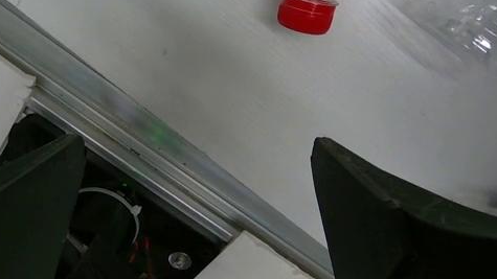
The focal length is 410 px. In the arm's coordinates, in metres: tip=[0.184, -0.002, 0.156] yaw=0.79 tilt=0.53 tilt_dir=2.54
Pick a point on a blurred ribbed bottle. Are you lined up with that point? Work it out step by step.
Blurred ribbed bottle: pixel (496, 1)
Spot straight below the gripper: (227, 46)
Offset right in the picture ~ 0.167 m
Offset up in the picture ~ 0.033 m
Picture right, in the arm's axes = (cos(yaw), sin(yaw)) = (cos(0.79), sin(0.79)) = (0.704, 0.710)
Picture up, in the arm's axes = (-sin(yaw), cos(yaw)) = (-0.710, 0.704)
Move = offset right * picture right + offset up * picture up = 0.167 * (0.704, 0.710) + 0.033 * (-0.710, 0.704) = (0.094, 0.142) m
Goal = tip + move = (0.184, -0.002) + (0.094, 0.142) = (0.278, 0.140) m
Distance to move = sqrt(0.094**2 + 0.142**2) = 0.170 m
Lined up (within 0.02 m)? 0.170 >= 0.02, so no
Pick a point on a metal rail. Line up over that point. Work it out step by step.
Metal rail: pixel (93, 106)
Spot straight below the gripper: (227, 46)
Offset right in the picture ~ -0.106 m
Offset up in the picture ~ -0.053 m
Picture right, in the arm's axes = (cos(yaw), sin(yaw)) = (cos(0.79), sin(0.79)) = (0.704, 0.710)
Picture up, in the arm's axes = (-sin(yaw), cos(yaw)) = (-0.710, 0.704)
Move = offset right * picture right + offset up * picture up = -0.106 * (0.704, 0.710) + (-0.053) * (-0.710, 0.704) = (-0.037, -0.113) m
Goal = tip + move = (0.184, -0.002) + (-0.037, -0.113) = (0.147, -0.115) m
Distance to move = sqrt((-0.037)**2 + (-0.113)**2) = 0.119 m
Lined up before moving (within 0.02 m)? 0.119 >= 0.02, so no
